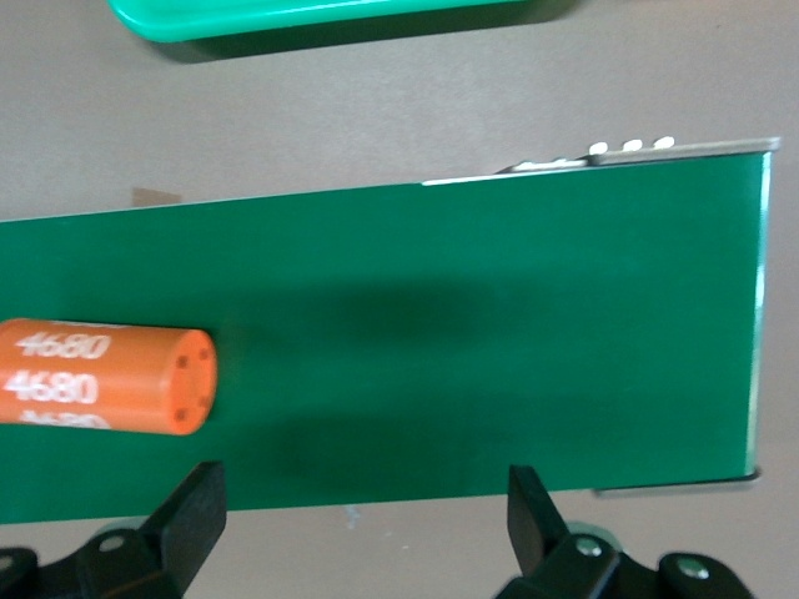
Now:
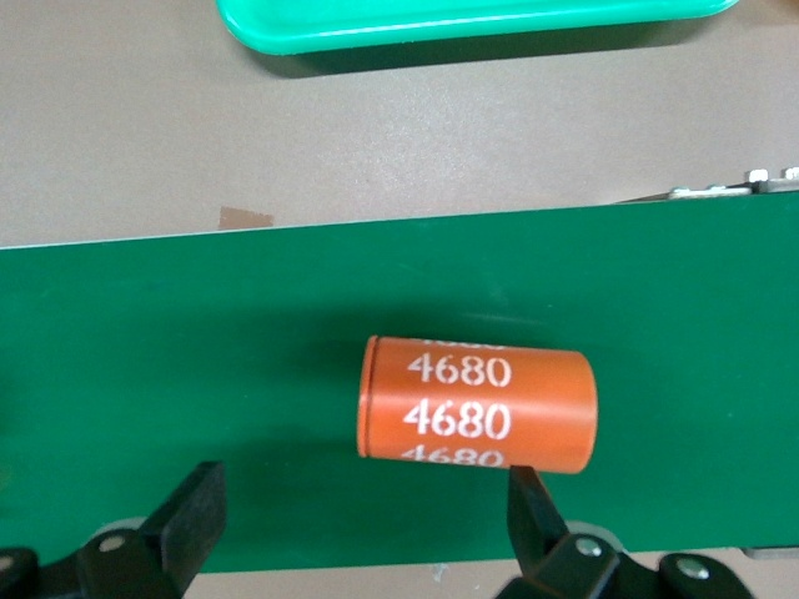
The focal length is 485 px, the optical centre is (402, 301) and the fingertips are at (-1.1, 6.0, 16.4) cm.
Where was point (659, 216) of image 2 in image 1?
[502, 189]
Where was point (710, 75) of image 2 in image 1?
[585, 50]
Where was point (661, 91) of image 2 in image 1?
[539, 67]
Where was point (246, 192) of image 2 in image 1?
[155, 173]
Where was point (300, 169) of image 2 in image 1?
[203, 150]
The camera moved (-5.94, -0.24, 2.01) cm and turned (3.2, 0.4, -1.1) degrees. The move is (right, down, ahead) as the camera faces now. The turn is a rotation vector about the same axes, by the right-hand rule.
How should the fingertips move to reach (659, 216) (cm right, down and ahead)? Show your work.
In image 1: (502, 189)
Lens distortion: small
Without the rotation = (502, 189) rotated by (-3.2, -0.4, 1.1) degrees = (499, 219)
Shift in x = 499 - 659 = -160 px
Pixels from centre = 499 - 402 = 97 px
Depth = (focal length * move right - pixels from centre * move ahead) / shift = (485 * (-5.94) - 97 * 2.01) / (-160) = (-2880.9 - 194.97) / (-160) = -3075.87 / (-160) = 19.2 cm
Right of the camera = (x - centre x) * depth / focal length = (659 - 402) * 19.2 / 485 = 10.2 cm
Down from the camera = (y - centre y) * depth / focal length = (216 - 301) * 19.2 / 485 = -3.4 cm
From the fingertips = (right, down, depth) - fingertips = (10.2, -3.4, 19.2) - (-1.1, 6.0, 16.4) = (11.3, -9.4, 2.8) cm
Between the fingers? no
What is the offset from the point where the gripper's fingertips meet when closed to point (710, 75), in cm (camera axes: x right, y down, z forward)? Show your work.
In image 1: (585, 50)
Lens distortion: small
Without the rotation = (585, 50) rotated by (-3.2, -0.4, 1.1) degrees = (581, 87)
Shift in x = 581 - 710 = -129 px
Pixels from centre = 581 - 402 = 179 px
Depth = (focal length * move right - pixels from centre * move ahead) / shift = (485 * (-5.94) - 179 * 2.01) / (-129) = (-2880.9 - 359.79) / (-129) = -3240.69 / (-129) = 25.1 cm
Right of the camera: about 16.2 cm
Down from the camera: about -11.9 cm
From the fingertips = (right, down, depth) - fingertips = (16.2, -11.9, 25.1) - (-1.1, 6.0, 16.4) = (17.3, -17.9, 8.7) cm
Between the fingers? no
